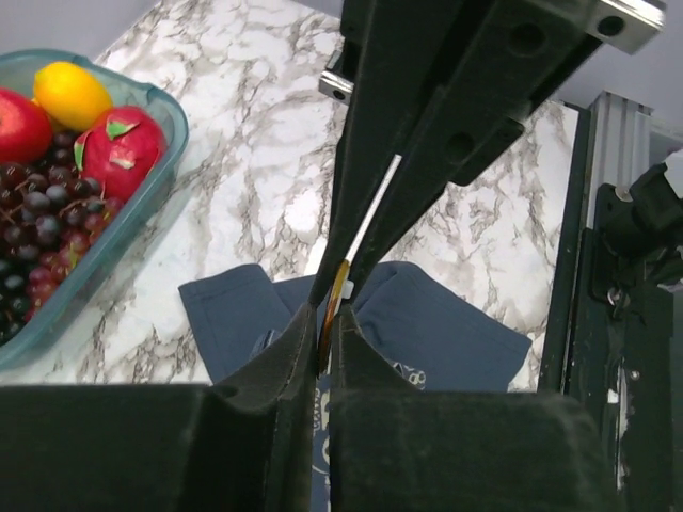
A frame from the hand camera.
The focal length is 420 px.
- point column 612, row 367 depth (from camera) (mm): 498
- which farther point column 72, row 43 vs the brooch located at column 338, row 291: point column 72, row 43
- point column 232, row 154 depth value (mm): 558
